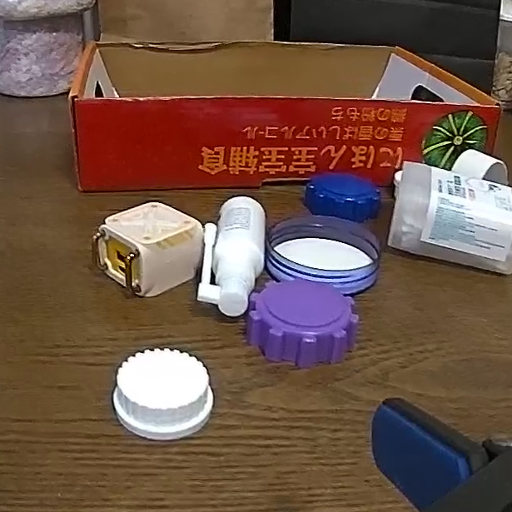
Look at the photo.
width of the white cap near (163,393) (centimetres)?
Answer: 4.1 centimetres
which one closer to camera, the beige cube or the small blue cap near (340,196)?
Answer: The beige cube
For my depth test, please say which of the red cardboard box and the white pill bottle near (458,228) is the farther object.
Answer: The red cardboard box
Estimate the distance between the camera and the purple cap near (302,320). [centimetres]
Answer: 28.4 centimetres
